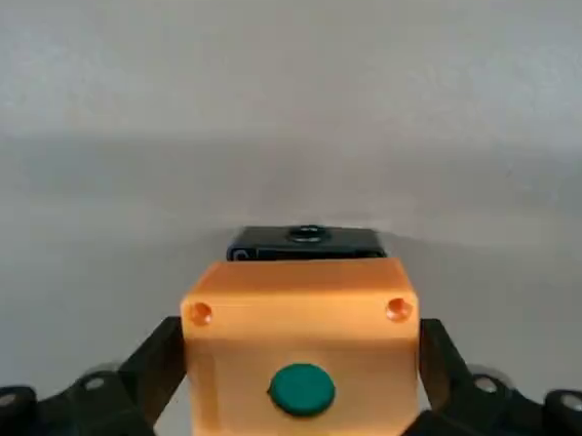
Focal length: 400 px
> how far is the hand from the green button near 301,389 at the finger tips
31 millimeters
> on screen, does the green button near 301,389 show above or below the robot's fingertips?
below
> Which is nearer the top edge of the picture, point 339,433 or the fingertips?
the fingertips
